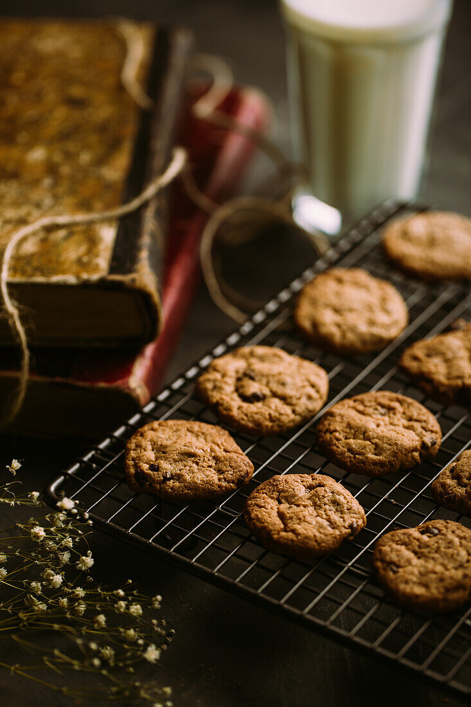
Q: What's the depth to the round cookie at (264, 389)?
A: 50.6 cm from the camera.
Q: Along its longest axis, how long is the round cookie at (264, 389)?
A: About 6.1 cm, I think.
